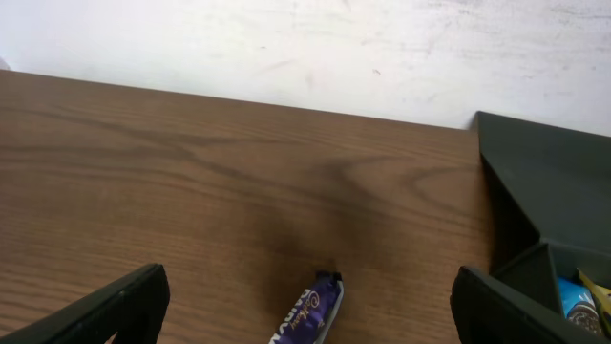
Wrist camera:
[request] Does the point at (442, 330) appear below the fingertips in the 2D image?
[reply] yes
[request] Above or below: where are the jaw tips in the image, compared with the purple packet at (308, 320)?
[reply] above
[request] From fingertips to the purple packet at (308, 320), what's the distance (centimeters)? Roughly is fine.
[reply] 17 centimeters
